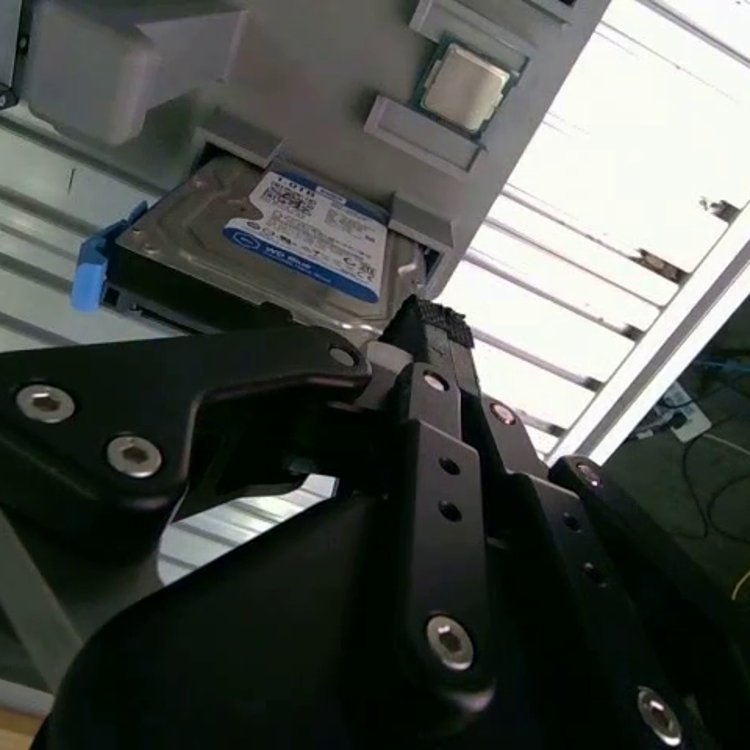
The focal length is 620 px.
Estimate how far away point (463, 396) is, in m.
0.132
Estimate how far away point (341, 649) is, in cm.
6.6
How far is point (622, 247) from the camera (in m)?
0.334
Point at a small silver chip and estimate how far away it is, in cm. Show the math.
Position in the image: (464, 85)
Edges: (430, 70), (497, 107)
Apparent size = sqrt((497 - 430)^2 + (107 - 70)^2) = 77 px
Actual size ≈ 3.5 cm
Depth = focal length * actual size / apparent size = 620 * 3.5 / 77 = 28.2 cm
